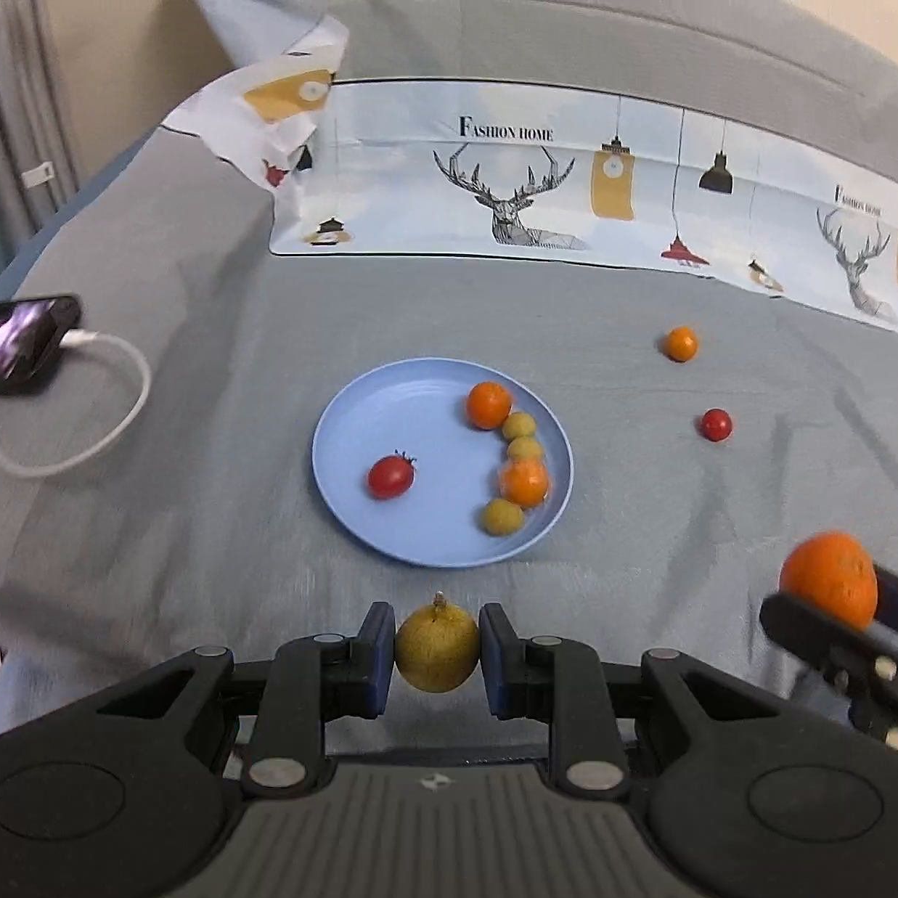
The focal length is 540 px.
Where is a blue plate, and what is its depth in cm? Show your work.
Location: (409, 404)
Edges: (312, 447), (572, 479)
Size in pixels = √((572 − 312)² + (479 − 447)²) = 262 px
Physical size ≈ 19.5 cm
Distance from the camera = focal length × physical size / size in pixels = 540 × 19.5 / 262 = 40.2 cm
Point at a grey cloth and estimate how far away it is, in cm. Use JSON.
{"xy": [199, 532], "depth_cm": 36.0}
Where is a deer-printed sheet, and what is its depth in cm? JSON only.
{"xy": [404, 165], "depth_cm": 62.7}
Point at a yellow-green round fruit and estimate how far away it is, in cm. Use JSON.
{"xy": [437, 640], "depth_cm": 12.6}
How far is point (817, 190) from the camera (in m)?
0.598
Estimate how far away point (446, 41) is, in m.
0.508
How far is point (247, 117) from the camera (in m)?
0.483
